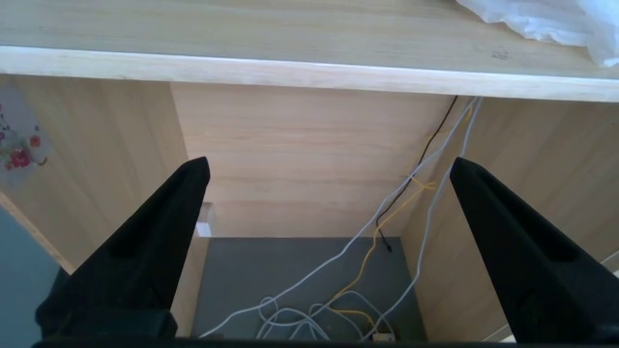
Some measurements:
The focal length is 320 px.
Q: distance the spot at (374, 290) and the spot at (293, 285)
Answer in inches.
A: 11.1 inches
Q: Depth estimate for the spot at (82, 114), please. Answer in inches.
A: 16.5 inches
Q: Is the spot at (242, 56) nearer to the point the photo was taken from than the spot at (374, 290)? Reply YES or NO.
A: YES
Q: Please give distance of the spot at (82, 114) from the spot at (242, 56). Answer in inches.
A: 12.8 inches
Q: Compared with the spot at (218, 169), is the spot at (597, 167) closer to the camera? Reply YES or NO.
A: YES
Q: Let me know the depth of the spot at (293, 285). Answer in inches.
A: 42.6 inches
